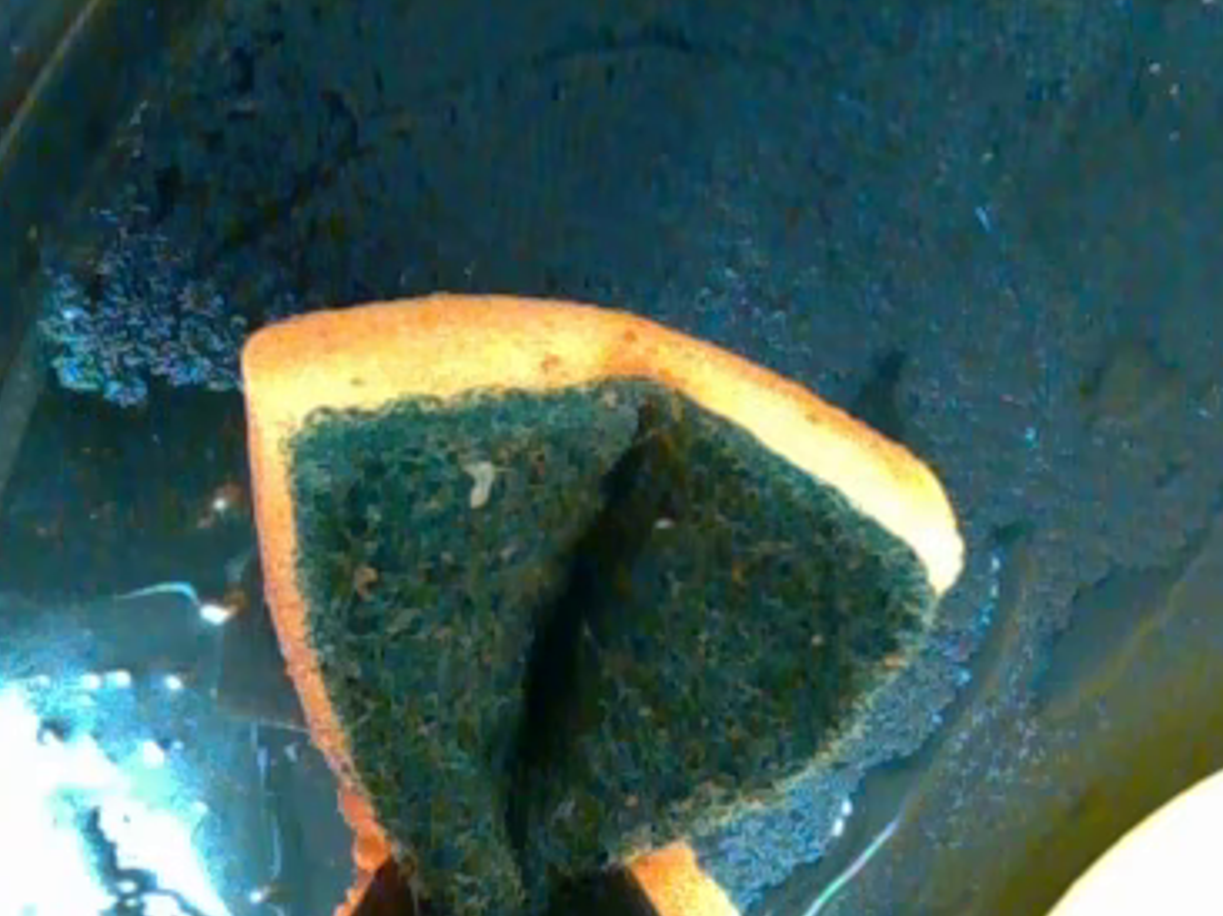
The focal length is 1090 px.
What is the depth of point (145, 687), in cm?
13.8
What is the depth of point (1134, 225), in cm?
16.2
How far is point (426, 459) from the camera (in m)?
0.073
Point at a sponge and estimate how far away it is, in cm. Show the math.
Position in the image: (613, 556)
Endpoints: (299, 690), (877, 690)
Span in pixels = 877 − 299 = 578 px
Physical span ≈ 4.0 cm
Distance = focal length × physical span / span in pixels = 1090 × 4.0 / 578 = 7.5 cm
